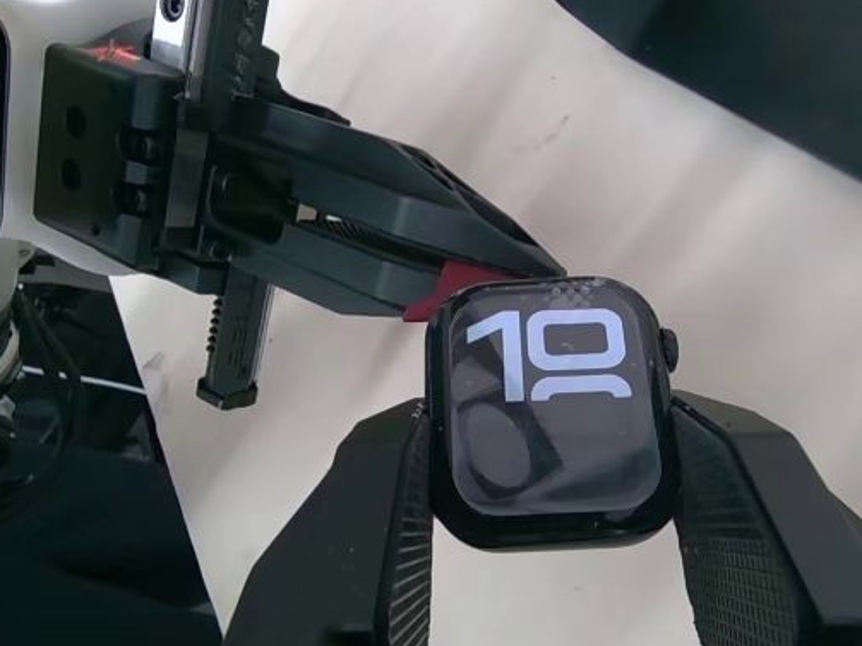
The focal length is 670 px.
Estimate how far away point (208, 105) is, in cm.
12.6
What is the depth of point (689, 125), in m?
0.203
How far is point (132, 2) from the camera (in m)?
0.136
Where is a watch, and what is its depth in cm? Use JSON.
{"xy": [550, 412], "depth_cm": 9.3}
